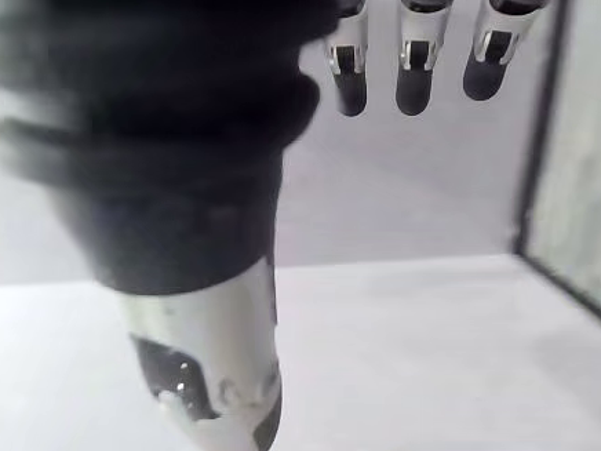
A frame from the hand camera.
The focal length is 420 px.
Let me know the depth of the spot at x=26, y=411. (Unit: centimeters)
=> 84.2 cm
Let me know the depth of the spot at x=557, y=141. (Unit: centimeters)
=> 108.4 cm
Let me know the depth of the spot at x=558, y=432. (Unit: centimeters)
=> 64.7 cm
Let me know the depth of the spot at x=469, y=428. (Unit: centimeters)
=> 67.8 cm
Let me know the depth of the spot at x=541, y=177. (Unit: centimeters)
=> 111.4 cm
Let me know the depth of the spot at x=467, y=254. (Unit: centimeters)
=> 119.3 cm
